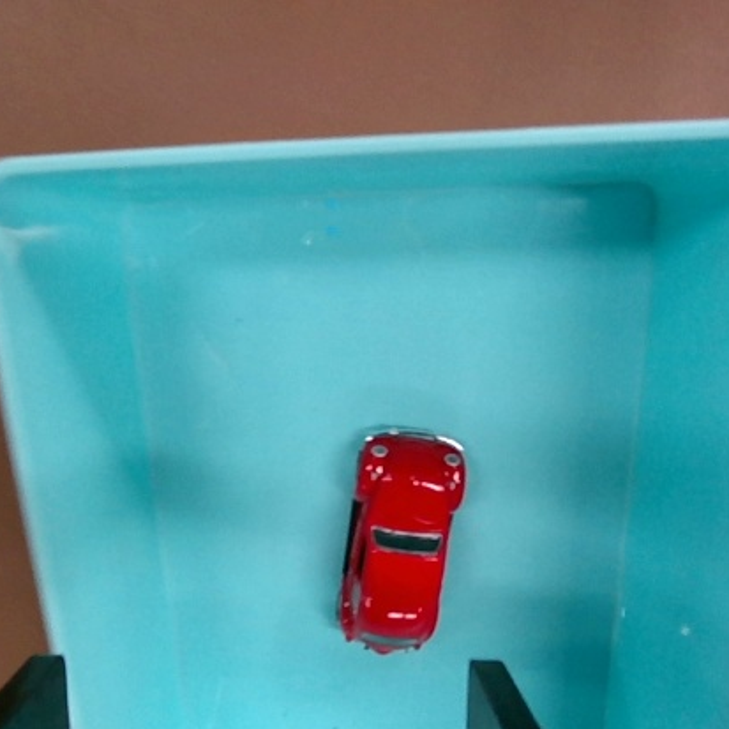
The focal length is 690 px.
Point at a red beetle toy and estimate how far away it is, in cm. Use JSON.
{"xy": [410, 468], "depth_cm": 28.9}
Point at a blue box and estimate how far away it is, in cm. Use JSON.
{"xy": [602, 304], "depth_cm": 28.4}
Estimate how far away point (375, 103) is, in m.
0.266
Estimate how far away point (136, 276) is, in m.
0.285
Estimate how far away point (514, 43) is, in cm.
25.9
